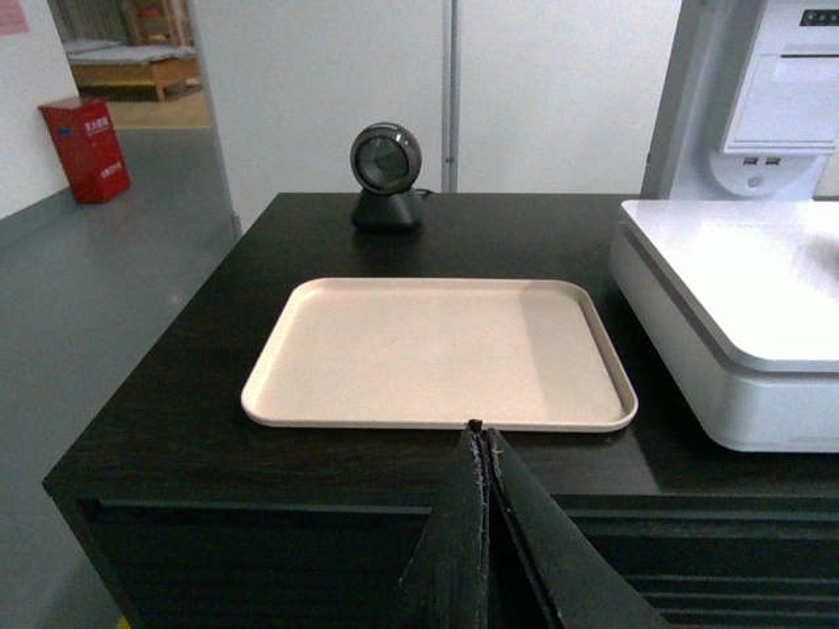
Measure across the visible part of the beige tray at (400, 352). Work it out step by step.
True size ≈ 30.2 cm
Edges: (263, 350), (616, 357)
Size in the image = √((616 - 263)² + (357 - 350)²) = 353 px
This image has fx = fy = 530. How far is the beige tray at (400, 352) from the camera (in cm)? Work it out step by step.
Distance from the camera = focal length · true size / size in the image = 530 · 30.2 / 353 = 45.3 cm
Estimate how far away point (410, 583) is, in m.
0.07
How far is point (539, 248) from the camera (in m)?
0.66
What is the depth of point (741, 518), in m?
0.34
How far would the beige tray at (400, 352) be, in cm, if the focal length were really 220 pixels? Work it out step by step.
Distance from the camera = focal length · true size / size in the image = 220 · 30.2 / 353 = 18.8 cm
